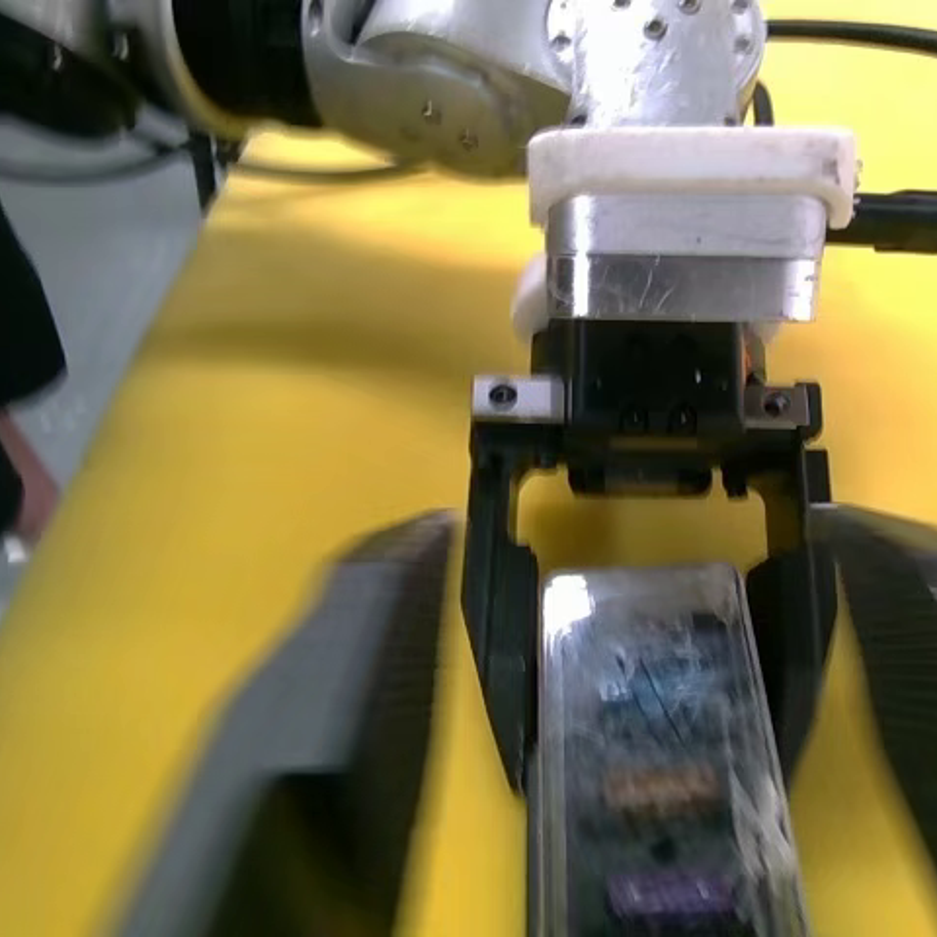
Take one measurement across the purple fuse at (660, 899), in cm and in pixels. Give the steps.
True size: about 1.8 cm
Opposite edges: (610, 899), (734, 899)
Size in pixels = 734 - 610 = 124 px
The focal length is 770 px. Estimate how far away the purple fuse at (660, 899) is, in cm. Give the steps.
Depth = focal length * true size / size in pixels = 770 * 1.8 / 124 = 11.2 cm
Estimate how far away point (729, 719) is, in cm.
12.4
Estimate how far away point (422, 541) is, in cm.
8.5
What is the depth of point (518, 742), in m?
0.143
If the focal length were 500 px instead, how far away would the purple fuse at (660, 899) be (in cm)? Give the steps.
Depth = focal length * true size / size in pixels = 500 * 1.8 / 124 = 7.3 cm
